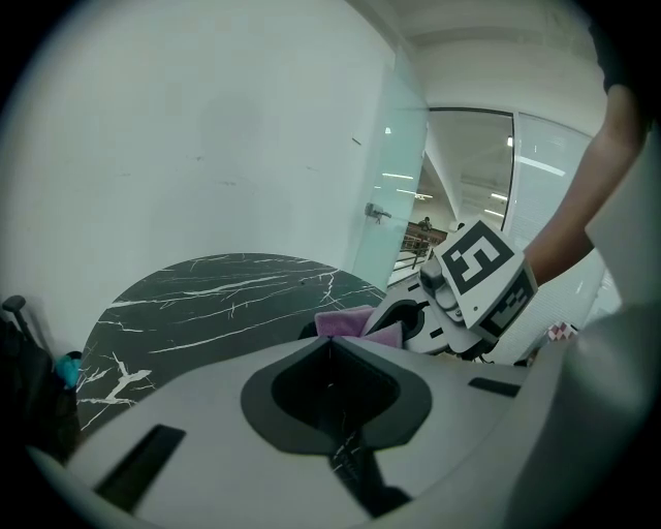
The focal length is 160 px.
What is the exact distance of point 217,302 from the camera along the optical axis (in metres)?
0.317

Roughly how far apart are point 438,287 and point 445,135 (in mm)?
3422

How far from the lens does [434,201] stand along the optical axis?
379.1 cm

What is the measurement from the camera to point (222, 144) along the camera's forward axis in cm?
42.6

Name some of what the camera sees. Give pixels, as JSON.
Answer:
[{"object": "glass wall", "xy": [398, 175]}, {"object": "white wall", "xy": [207, 135]}]

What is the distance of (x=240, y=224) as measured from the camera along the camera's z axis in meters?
0.589

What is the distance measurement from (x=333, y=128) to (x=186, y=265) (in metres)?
0.913

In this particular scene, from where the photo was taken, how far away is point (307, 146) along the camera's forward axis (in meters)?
0.641

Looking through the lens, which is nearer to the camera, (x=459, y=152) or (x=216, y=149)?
(x=216, y=149)

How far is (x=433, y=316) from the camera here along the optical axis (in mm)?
135

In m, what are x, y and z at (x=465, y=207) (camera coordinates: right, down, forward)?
(4.103, -1.677, 3.691)

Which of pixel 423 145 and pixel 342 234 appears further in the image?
pixel 423 145

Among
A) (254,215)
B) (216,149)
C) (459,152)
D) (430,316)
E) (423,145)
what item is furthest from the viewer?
(459,152)

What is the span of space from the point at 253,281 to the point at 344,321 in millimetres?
354

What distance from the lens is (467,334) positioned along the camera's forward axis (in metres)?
0.098

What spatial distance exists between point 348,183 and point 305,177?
0.297m

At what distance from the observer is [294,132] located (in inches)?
22.73

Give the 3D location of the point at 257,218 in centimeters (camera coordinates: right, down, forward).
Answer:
(-31.1, -19.2, 63.0)
